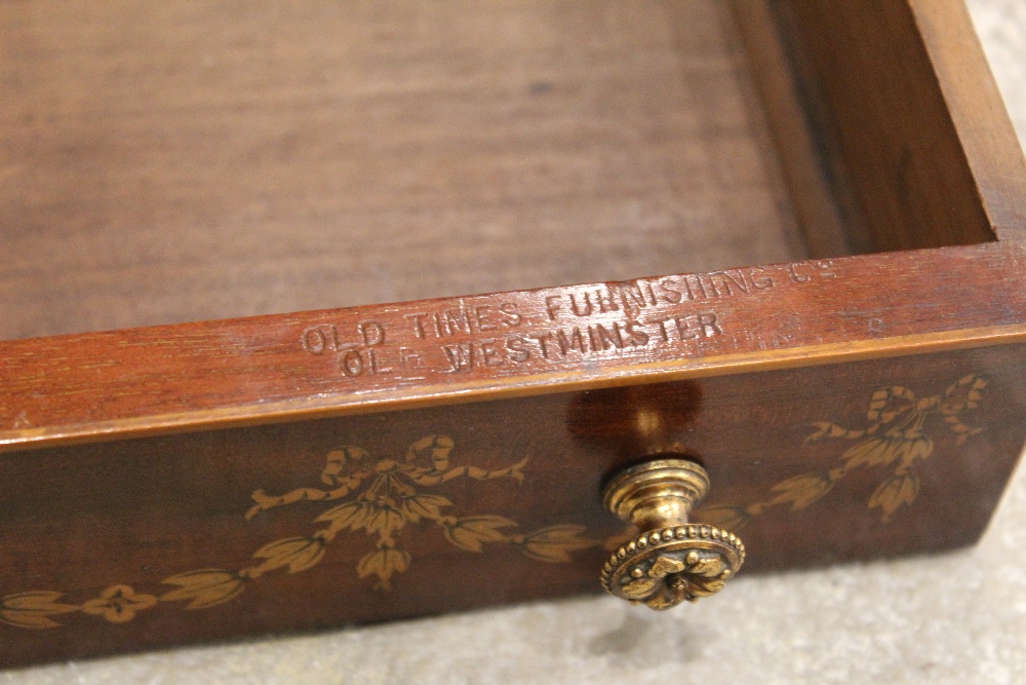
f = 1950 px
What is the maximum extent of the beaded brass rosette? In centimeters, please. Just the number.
2.5

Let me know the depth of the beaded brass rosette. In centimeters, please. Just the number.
33.2

